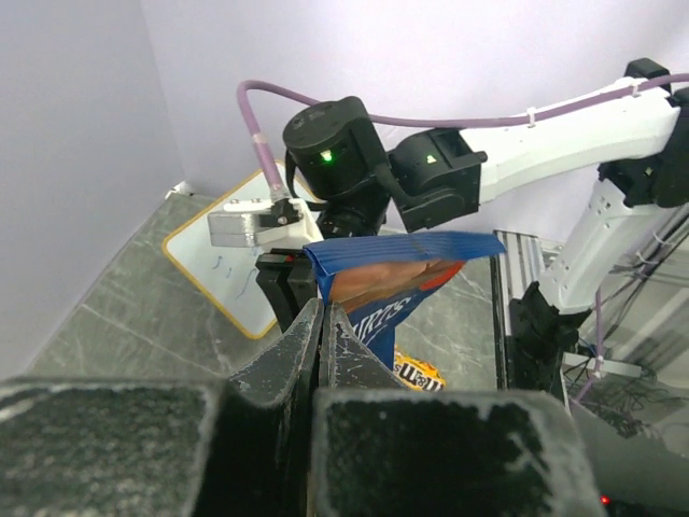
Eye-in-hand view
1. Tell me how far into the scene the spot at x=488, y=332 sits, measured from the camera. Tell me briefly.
Seen from the camera, the spot at x=488, y=332 lies at a depth of 0.729 meters.
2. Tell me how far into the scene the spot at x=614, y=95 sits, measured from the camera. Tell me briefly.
Seen from the camera, the spot at x=614, y=95 lies at a depth of 0.369 meters.
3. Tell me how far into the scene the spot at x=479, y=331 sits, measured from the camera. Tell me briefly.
Seen from the camera, the spot at x=479, y=331 lies at a depth of 0.728 meters.
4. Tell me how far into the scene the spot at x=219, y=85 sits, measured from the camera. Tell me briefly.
Seen from the camera, the spot at x=219, y=85 lies at a depth of 0.798 meters.
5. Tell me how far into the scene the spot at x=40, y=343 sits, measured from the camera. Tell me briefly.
Seen from the camera, the spot at x=40, y=343 lies at a depth of 0.659 meters.
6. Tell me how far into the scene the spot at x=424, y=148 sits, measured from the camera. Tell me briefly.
Seen from the camera, the spot at x=424, y=148 lies at a depth of 0.376 meters.
